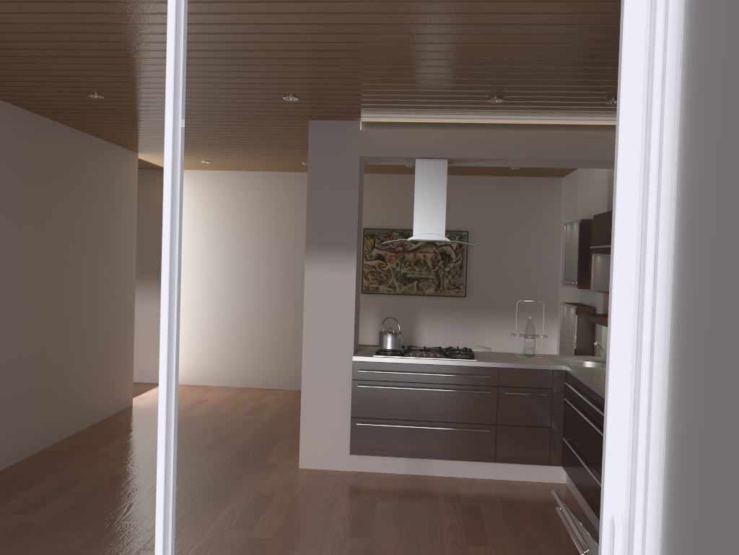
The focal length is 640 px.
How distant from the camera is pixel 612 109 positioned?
4.31 meters

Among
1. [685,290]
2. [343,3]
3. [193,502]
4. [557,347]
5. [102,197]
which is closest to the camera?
[685,290]

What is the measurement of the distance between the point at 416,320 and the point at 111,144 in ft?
12.9

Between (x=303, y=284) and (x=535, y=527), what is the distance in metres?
4.60

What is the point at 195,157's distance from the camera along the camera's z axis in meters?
6.96

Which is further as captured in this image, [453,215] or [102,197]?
[453,215]

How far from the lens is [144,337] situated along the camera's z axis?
26.6ft

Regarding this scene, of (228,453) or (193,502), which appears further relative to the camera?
(228,453)

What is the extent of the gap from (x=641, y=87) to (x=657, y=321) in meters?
0.53

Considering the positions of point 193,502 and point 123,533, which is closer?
point 123,533

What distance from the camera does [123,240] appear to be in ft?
21.5

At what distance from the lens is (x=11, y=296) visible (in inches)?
189

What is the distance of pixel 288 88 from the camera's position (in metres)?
4.04

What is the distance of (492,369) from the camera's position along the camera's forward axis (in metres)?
4.78

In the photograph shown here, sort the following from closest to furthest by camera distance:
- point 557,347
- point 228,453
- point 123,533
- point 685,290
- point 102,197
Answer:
point 685,290 → point 123,533 → point 228,453 → point 102,197 → point 557,347

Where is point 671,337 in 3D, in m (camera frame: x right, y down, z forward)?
(0.66, 0.13, 1.40)

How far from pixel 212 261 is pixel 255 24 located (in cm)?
537

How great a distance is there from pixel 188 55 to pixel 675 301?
289 centimetres

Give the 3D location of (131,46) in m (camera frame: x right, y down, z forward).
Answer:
(-1.23, -1.19, 3.31)

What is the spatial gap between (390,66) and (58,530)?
10.8ft

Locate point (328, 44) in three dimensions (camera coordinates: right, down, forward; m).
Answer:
(-0.20, -1.16, 3.18)

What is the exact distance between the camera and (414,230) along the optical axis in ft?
16.3

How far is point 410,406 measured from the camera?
15.9ft
